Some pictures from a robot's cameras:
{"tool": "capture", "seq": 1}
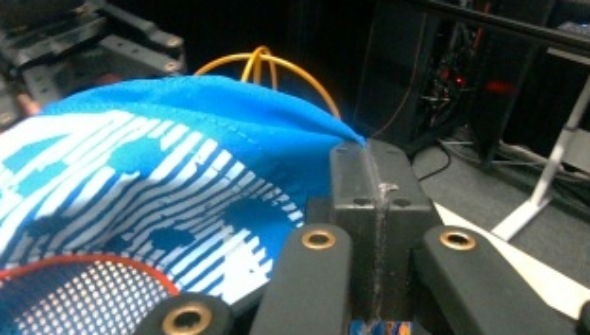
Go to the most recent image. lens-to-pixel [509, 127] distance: 80.4in
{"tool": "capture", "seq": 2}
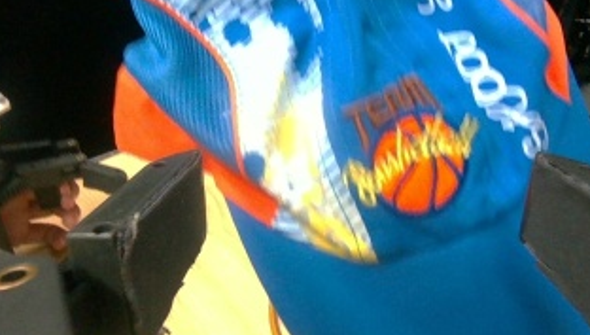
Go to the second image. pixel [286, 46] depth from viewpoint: 5.9in
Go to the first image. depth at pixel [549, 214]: 66.5in
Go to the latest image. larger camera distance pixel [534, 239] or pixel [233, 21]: Pixel [233, 21]
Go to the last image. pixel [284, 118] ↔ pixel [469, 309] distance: 3.8in
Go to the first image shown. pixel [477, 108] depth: 79.2in
